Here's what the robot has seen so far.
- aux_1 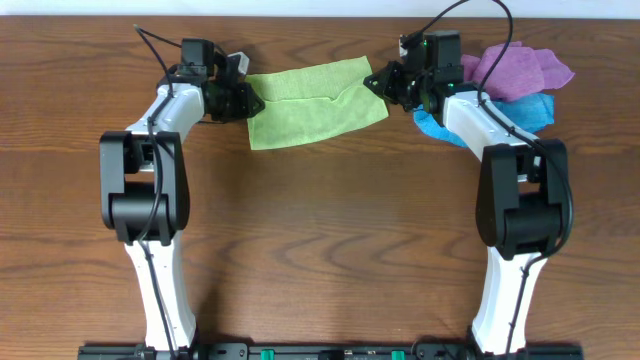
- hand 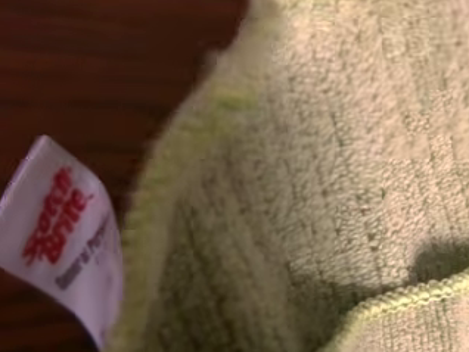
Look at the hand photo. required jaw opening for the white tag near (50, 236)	25 mm.
